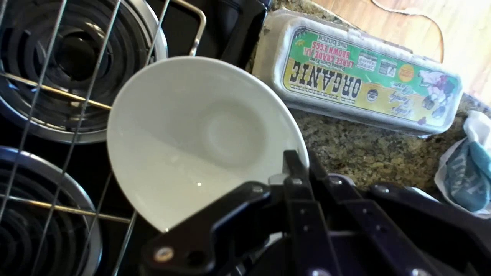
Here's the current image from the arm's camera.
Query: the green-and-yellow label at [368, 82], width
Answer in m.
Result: 0.067 meters
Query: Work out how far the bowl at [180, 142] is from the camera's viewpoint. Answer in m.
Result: 0.199 meters
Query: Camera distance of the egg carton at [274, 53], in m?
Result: 0.304 meters
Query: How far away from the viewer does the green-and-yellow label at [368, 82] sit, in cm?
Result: 33.4 centimeters
